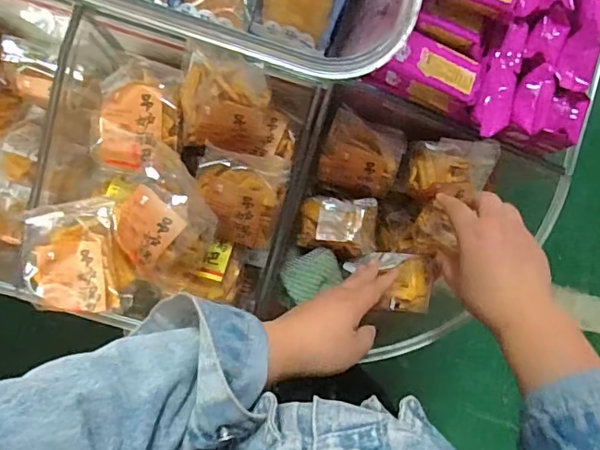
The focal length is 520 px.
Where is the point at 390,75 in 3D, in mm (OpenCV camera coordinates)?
(88, -145, 503)

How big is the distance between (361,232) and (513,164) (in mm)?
204

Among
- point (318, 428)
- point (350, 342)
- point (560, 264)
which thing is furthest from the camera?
point (560, 264)

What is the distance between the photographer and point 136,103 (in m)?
0.511

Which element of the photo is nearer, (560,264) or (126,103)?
(126,103)

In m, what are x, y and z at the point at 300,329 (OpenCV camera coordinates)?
(0.001, 0.085, 0.427)

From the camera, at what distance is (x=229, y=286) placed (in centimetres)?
57.3

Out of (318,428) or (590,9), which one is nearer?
(318,428)

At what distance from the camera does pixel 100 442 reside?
0.984ft

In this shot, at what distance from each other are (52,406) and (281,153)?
1.140ft

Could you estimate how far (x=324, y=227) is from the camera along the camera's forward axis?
1.859ft

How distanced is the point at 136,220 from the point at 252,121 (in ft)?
0.456

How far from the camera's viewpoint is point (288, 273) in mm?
575

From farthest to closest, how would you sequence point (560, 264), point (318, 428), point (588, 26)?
point (560, 264) > point (588, 26) > point (318, 428)

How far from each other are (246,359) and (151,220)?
18.6 centimetres

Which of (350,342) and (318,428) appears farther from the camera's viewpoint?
(350,342)

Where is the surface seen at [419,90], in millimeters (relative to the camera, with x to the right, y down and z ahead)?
(116, -132, 504)

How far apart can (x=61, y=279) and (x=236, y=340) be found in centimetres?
23.5

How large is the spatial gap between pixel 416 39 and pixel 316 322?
0.947ft

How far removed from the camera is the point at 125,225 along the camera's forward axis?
49.8 cm

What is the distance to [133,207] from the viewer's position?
0.487 meters

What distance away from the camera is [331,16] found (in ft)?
1.530

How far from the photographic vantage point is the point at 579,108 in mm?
509
